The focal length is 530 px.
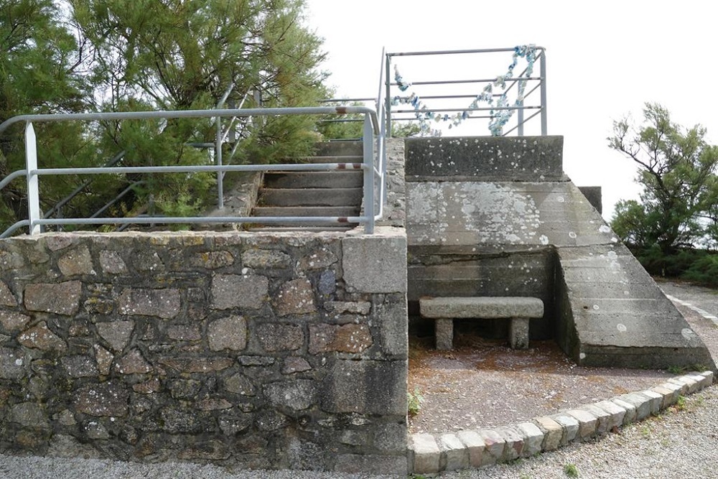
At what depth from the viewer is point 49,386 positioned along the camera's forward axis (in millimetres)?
2930

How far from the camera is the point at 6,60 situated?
14.2ft

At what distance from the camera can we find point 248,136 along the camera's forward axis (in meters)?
5.43

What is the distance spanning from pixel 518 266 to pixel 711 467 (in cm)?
219

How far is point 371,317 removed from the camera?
2705 mm

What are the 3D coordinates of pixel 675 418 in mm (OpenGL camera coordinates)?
(2086, -1177, -3475)

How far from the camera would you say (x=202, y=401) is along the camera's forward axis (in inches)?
112

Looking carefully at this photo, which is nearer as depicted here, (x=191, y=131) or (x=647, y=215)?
(x=191, y=131)

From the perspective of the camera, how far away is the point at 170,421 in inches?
113

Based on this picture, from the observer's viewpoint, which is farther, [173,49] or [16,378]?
[173,49]

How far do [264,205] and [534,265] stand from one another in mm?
2654

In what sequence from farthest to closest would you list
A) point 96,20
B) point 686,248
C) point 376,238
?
point 686,248, point 96,20, point 376,238

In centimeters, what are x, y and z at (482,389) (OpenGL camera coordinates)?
(85, -103, -364)

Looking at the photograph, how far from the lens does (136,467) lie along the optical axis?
288 centimetres

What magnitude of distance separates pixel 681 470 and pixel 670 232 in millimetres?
7816

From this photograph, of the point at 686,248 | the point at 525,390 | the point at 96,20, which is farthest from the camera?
the point at 686,248

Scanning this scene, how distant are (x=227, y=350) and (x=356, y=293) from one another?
2.48ft

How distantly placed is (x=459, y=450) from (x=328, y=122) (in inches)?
237

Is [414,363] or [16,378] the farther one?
[414,363]

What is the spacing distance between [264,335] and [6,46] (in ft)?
12.1

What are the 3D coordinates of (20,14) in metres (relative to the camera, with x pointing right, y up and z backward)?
(-2.94, 1.95, -4.59)

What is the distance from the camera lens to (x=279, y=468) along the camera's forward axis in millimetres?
2852

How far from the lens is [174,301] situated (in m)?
2.80
